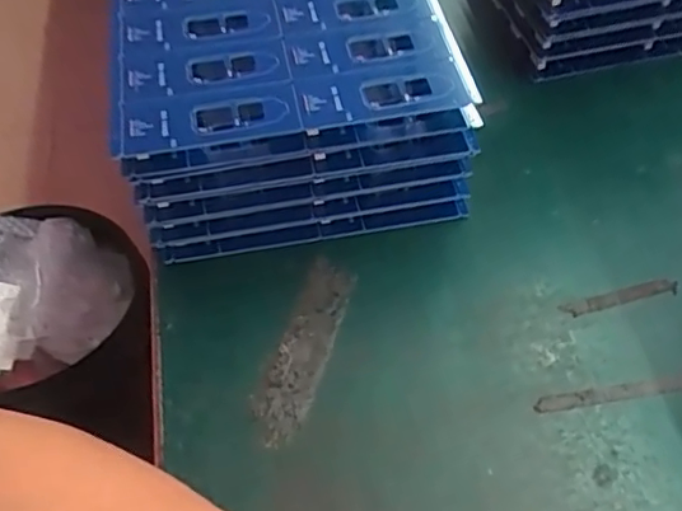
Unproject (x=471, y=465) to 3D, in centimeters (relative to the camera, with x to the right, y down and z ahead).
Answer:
(6.6, 10.6, 35.1)

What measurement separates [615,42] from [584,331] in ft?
0.797

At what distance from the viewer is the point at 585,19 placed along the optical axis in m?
0.498

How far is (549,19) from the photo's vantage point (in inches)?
19.59

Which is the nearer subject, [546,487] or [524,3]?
[546,487]

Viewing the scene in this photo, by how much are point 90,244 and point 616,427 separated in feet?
2.934

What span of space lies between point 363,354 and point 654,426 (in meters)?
0.161

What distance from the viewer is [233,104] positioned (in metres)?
0.404

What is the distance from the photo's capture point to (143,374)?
90.1 centimetres

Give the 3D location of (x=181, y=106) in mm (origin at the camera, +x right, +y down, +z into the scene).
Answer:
(-86, -80, 404)

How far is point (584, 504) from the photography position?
13.18 inches

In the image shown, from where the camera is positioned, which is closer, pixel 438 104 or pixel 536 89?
pixel 438 104

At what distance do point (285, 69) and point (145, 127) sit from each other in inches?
3.34

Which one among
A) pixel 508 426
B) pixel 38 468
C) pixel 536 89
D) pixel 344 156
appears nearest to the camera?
pixel 38 468

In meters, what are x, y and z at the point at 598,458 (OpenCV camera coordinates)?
(0.131, 0.103, 0.349)

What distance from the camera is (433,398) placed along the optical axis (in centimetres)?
38.0

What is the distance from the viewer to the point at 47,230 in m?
1.075

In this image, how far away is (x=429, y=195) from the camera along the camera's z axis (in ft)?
1.446

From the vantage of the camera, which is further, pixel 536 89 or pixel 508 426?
pixel 536 89

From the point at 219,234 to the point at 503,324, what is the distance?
0.587ft

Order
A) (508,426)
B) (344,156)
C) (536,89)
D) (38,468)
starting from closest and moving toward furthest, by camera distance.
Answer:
(38,468) < (508,426) < (344,156) < (536,89)

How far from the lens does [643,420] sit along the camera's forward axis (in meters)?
0.359

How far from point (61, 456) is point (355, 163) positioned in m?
0.212
